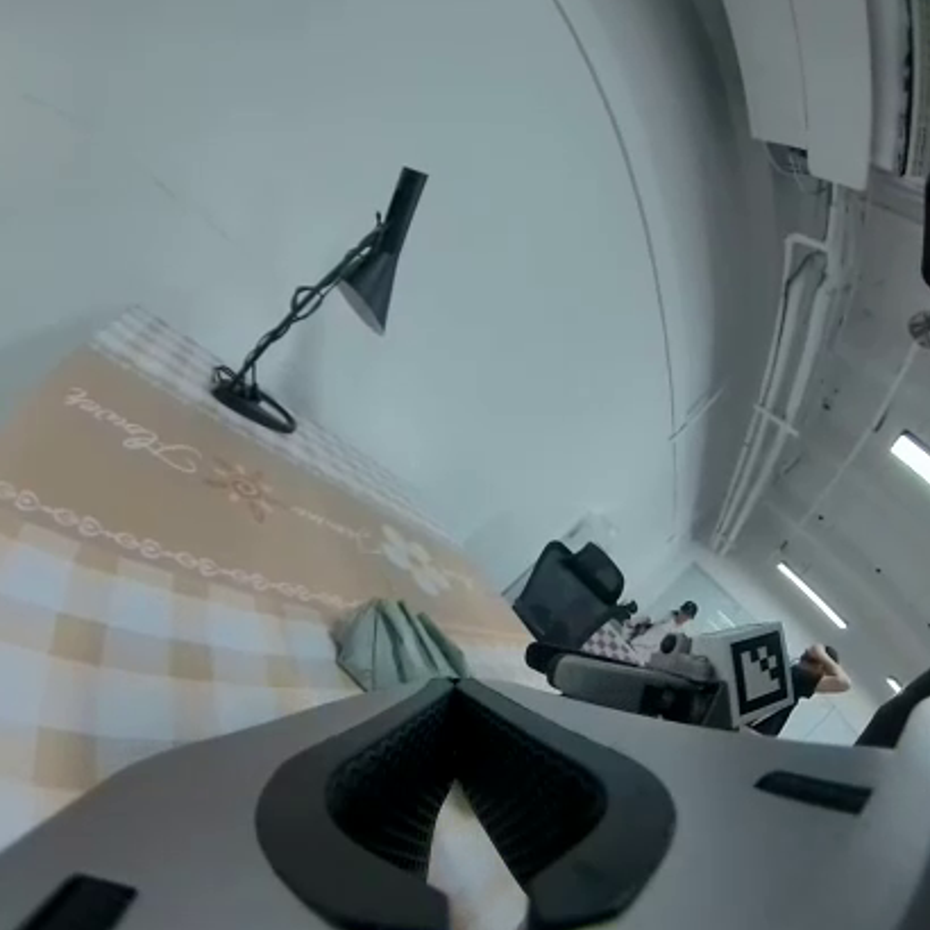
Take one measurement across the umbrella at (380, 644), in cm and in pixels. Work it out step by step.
Physical size ≈ 10.1 cm
Opposite edges: (337, 648), (448, 638)
Apparent size = √((448 − 337)² + (648 − 638)²) = 111 px
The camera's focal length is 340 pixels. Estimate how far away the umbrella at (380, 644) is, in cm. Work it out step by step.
Depth = focal length × physical size ÷ apparent size = 340 × 10.1 ÷ 111 = 30.9 cm
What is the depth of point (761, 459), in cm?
194.5
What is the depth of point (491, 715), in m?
0.080
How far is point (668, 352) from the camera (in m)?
1.421
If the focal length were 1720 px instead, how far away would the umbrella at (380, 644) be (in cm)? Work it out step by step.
Depth = focal length × physical size ÷ apparent size = 1720 × 10.1 ÷ 111 = 156.5 cm
